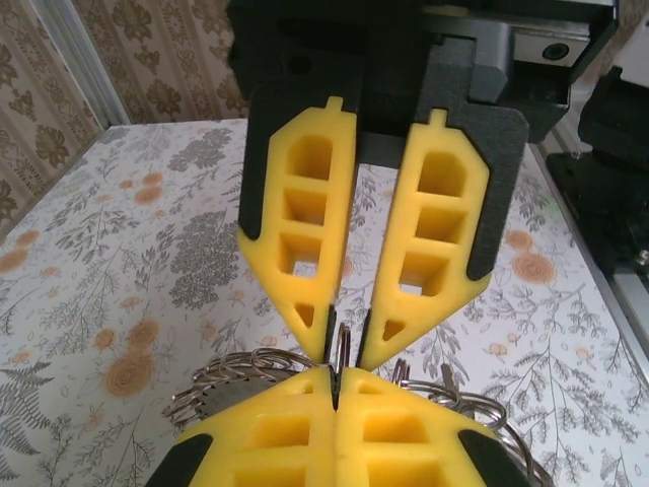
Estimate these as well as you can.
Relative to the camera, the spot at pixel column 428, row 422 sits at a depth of 7 cm.
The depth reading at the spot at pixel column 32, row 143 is 61 cm.
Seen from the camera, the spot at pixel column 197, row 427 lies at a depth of 7 cm.
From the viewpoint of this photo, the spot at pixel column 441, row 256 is 10 cm away.
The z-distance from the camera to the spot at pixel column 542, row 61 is 11 cm.
